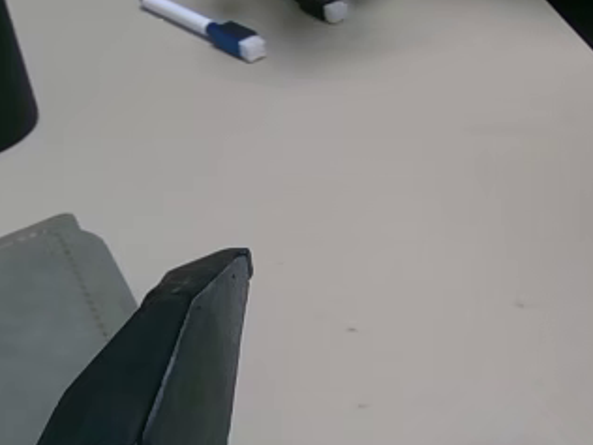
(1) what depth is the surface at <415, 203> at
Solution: The surface at <415, 203> is at a depth of 26.8 centimeters.
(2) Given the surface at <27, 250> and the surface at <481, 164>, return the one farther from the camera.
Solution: Of the surface at <27, 250> and the surface at <481, 164>, the more distant from the viewpoint is the surface at <481, 164>.
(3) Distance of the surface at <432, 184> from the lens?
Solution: From the lens, the surface at <432, 184> is about 27.5 centimeters away.
